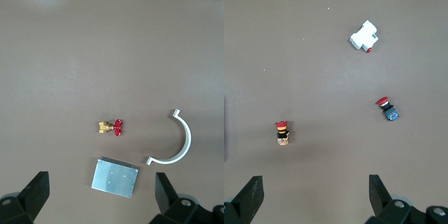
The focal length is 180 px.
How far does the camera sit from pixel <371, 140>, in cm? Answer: about 63.3 cm
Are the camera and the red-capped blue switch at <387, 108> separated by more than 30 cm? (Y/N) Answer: Y
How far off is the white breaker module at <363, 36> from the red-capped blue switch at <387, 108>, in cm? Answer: about 24.2 cm
